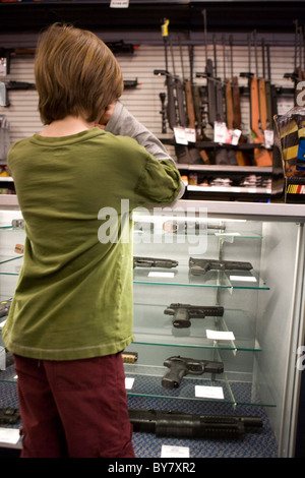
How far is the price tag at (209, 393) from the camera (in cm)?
153.7
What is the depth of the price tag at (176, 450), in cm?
144.6
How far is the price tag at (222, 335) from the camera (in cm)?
160.7
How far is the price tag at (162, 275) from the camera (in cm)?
172.7
